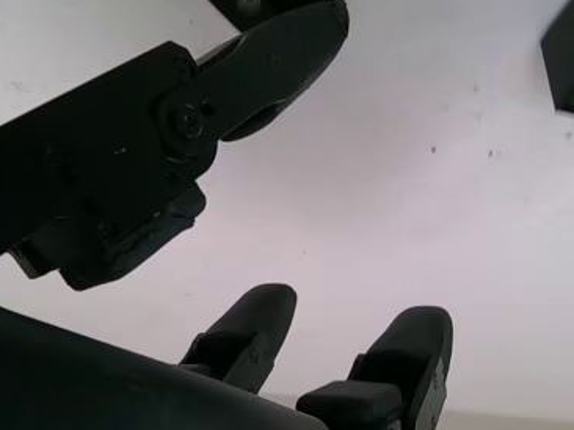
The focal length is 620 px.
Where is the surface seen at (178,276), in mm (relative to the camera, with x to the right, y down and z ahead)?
(-79, 46, 448)

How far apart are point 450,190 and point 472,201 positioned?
0.017m

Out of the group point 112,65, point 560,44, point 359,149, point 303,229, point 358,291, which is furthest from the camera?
point 358,291

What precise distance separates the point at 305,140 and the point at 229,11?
0.101 metres

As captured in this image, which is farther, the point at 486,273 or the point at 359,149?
the point at 486,273

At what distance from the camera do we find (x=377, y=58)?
0.263m

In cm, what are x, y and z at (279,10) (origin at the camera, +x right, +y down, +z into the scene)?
(-0.2, -7.0, 21.7)

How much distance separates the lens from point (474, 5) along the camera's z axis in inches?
9.37

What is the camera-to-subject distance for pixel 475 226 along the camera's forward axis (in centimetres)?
36.9

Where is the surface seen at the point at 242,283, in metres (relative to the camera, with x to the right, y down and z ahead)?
(-0.033, 0.050, 0.449)

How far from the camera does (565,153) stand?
30.7cm

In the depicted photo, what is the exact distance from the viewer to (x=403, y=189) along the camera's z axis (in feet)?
1.115

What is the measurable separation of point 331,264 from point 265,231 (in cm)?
6.0

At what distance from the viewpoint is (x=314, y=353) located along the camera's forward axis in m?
0.577

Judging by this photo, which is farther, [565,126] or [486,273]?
[486,273]

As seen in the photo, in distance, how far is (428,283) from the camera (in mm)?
436

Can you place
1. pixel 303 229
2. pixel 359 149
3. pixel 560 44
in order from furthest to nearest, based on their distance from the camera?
pixel 303 229 > pixel 359 149 > pixel 560 44

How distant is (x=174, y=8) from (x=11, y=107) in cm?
10.3

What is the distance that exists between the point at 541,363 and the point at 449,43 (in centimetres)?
40.2

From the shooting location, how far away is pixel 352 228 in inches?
14.87

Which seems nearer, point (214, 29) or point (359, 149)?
point (214, 29)

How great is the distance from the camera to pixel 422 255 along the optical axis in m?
0.402

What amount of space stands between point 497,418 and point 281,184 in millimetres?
651
